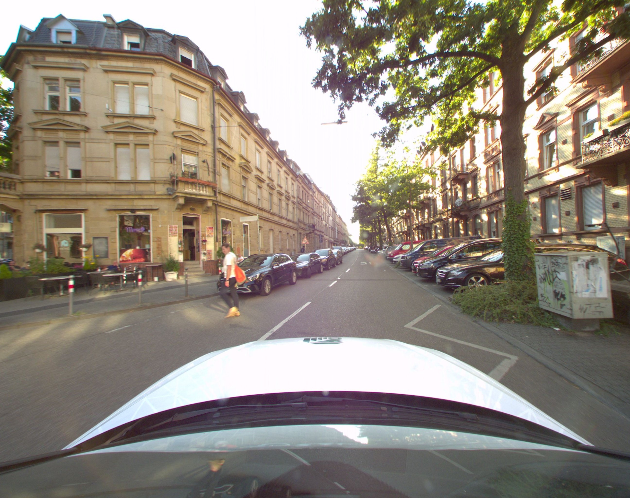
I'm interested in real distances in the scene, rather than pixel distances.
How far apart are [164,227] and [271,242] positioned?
42.8 ft

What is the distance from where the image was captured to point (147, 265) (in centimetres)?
1307

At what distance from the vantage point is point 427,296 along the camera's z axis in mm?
7404

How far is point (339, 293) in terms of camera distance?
27.1 feet

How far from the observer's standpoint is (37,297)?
30.1ft

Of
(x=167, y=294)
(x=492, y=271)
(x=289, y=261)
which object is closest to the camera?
(x=492, y=271)

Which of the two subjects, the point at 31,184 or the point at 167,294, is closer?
the point at 167,294

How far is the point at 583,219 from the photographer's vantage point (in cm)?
1170

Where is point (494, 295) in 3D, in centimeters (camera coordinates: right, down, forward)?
(381, 102, 513)

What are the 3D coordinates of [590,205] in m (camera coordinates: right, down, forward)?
(13.07, -2.01, 11.39)

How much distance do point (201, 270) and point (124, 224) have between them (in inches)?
215

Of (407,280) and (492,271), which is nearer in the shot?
(492,271)

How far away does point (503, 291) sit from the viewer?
518 cm

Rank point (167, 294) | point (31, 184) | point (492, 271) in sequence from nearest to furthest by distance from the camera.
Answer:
point (492, 271)
point (167, 294)
point (31, 184)

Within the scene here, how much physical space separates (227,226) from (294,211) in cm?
1725

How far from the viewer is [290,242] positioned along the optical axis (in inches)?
1243

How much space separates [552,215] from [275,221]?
2189cm

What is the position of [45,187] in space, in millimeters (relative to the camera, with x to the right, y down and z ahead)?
(-14674, -3188, 12631)

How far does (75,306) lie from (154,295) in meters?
2.07

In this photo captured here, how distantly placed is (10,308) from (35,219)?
7.88m

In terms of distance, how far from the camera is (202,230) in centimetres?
1461

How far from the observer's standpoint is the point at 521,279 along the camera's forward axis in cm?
550
